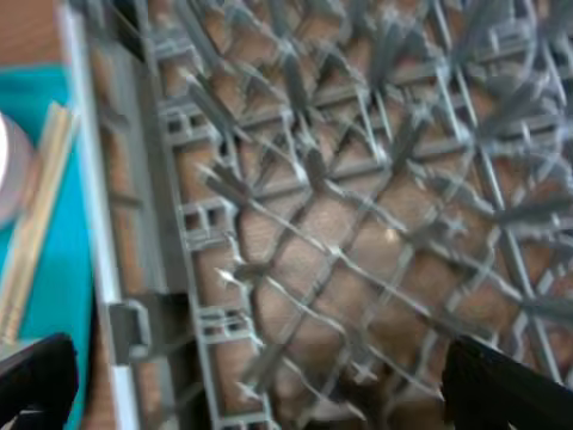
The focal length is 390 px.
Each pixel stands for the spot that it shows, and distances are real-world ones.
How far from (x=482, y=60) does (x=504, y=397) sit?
0.797 ft

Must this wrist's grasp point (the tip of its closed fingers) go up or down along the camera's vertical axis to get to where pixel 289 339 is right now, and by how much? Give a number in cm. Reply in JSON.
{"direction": "down", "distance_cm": 5.0}

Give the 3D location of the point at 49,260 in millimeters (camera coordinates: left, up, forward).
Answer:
(187, -36, 292)

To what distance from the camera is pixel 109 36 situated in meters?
0.23

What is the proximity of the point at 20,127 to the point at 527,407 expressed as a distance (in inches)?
14.64

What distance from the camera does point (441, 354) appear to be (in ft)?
0.81

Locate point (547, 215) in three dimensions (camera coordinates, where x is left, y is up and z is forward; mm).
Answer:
(-122, 0, 190)

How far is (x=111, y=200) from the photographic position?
0.630 feet

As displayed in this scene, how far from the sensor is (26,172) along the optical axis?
11.17 inches

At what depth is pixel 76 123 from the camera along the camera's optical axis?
0.998 feet

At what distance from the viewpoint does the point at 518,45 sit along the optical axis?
0.835 feet

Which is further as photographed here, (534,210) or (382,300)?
(382,300)

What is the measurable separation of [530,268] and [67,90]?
36.5cm

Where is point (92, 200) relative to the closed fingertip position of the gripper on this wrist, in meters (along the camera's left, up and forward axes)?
(0.090, 0.042, 0.092)

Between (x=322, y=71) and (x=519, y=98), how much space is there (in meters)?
0.12

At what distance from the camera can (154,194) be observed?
9.20 inches

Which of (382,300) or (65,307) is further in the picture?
(65,307)

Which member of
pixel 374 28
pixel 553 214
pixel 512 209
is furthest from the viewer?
pixel 374 28

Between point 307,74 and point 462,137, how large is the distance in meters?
0.11

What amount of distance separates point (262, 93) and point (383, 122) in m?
0.09

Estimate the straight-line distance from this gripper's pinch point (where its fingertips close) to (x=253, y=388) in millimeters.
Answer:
89

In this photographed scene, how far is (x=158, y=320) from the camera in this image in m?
0.21

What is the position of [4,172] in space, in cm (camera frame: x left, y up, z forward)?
(19.7, 3.0, 25.5)

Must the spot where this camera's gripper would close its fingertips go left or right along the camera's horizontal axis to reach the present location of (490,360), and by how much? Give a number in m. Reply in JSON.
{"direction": "right", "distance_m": 0.048}

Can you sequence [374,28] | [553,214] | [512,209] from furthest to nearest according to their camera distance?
[374,28], [512,209], [553,214]

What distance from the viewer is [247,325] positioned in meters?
0.26

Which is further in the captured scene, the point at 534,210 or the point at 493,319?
the point at 493,319
